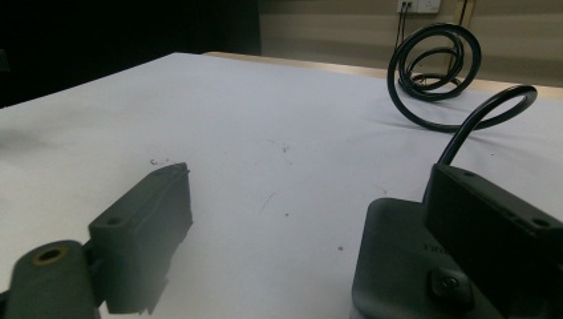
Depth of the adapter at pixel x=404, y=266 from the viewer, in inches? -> 4.0 in.
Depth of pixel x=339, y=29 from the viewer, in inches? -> 58.7 in.
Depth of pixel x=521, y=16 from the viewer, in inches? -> 43.7 in.
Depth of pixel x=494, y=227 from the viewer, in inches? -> 2.7 in.
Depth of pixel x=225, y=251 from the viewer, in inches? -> 7.3 in.
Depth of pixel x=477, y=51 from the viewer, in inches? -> 10.9 in.
